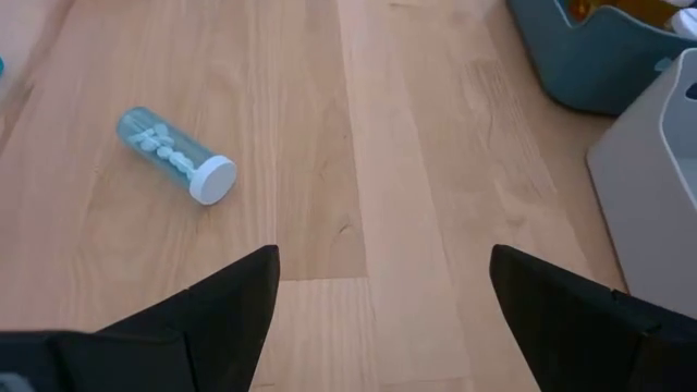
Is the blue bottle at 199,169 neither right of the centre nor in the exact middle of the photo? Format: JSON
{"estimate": "yes"}
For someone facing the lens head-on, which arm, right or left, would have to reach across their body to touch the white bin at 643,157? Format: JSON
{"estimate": "right"}
